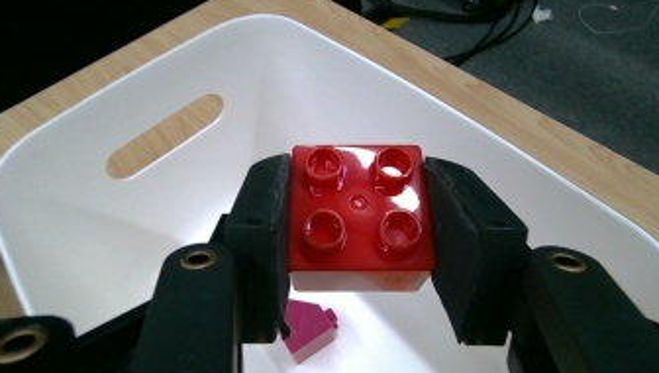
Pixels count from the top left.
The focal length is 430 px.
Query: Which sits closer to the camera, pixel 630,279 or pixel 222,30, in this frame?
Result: Closer: pixel 630,279
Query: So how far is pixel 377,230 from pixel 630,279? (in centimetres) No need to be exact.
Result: Roughly 12 cm.
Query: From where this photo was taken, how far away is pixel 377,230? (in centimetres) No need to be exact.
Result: Looks like 10 cm.
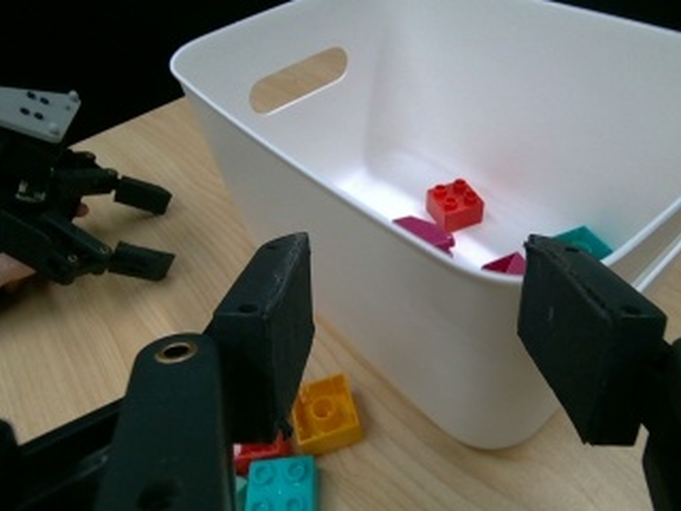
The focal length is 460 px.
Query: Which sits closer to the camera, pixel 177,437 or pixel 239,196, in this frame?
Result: Closer: pixel 177,437
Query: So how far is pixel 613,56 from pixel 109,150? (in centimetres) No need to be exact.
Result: Roughly 47 cm.
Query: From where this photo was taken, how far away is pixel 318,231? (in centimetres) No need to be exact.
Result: Looks like 20 cm.
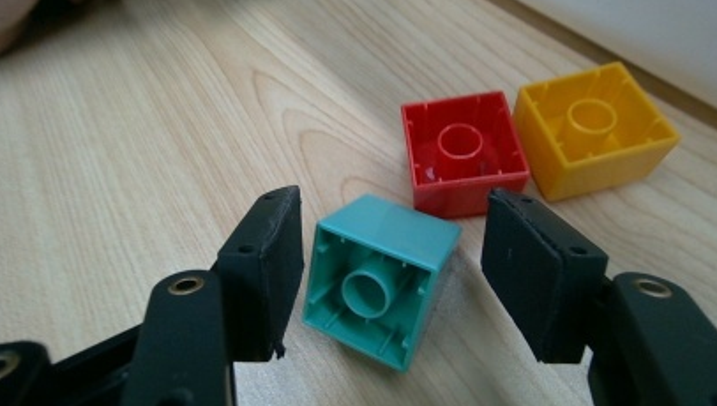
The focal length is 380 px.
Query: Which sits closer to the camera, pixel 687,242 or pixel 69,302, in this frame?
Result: Closer: pixel 687,242
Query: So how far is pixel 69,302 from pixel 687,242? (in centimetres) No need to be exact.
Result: Roughly 20 cm.
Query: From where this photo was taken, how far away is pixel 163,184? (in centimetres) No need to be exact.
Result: Looks like 15 cm.
